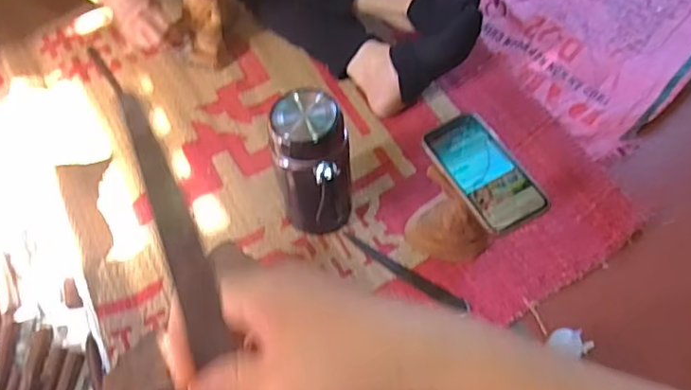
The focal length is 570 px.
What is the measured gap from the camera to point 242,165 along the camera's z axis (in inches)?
34.09

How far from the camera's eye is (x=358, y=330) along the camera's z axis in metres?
0.24

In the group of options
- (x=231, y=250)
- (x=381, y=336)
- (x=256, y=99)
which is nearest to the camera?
(x=381, y=336)

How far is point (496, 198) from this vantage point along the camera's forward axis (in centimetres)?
61.3

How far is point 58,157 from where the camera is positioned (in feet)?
2.90

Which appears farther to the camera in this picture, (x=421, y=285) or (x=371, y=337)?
(x=421, y=285)

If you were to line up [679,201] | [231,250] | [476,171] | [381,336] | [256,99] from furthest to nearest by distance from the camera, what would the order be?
[256,99], [679,201], [231,250], [476,171], [381,336]

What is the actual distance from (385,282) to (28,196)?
538mm

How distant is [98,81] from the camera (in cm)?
96.0

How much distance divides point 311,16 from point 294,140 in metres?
0.35

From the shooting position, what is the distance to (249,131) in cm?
89.8

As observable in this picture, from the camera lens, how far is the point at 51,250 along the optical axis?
30.73 inches

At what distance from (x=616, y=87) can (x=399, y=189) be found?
37.9cm

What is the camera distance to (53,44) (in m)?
1.01

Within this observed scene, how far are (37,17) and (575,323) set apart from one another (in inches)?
41.02

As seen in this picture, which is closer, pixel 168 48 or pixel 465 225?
pixel 465 225

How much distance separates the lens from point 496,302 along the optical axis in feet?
2.43

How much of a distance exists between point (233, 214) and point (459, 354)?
24.63 inches

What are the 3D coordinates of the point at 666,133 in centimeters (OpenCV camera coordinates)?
(47.2, -9.0, 85.0)

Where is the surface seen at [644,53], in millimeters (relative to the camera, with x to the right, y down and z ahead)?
(475, -225, 917)

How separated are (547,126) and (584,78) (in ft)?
0.40

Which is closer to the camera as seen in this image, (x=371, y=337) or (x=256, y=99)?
(x=371, y=337)

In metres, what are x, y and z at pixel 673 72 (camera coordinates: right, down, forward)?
(0.494, -0.185, 0.871)
